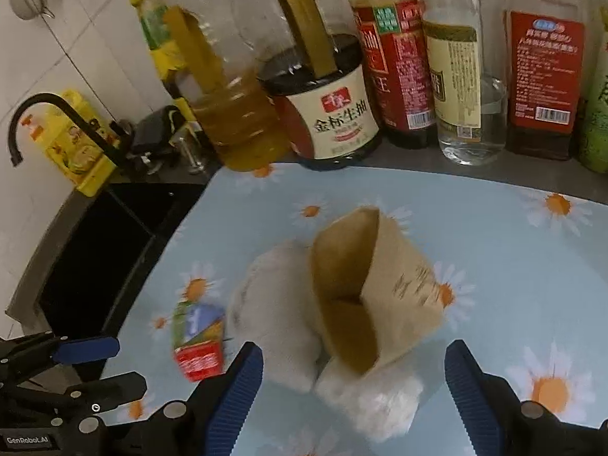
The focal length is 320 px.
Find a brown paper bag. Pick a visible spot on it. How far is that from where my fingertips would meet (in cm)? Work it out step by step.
Where the fingertips would meet: at (353, 355), depth ≈ 12.9 cm
Brown paper bag: at (376, 287), depth ≈ 15.3 cm
Ahead = object depth − fingertip depth = 15.3 − 12.9 = 2.4 cm
Right of the fingertips ≈ 1.1 cm
Down from the fingertips ≈ -2.7 cm
Total distance = √(ahead² + right² + down²) = √(2.4² + 1.1² + (-2.7)²) = 3.8 cm
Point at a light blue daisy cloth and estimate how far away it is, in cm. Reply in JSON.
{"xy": [598, 322], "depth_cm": 16.9}
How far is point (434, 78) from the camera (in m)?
0.210
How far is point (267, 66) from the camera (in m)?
0.250
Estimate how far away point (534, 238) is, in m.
0.216
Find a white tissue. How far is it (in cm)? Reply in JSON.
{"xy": [269, 308], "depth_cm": 19.4}
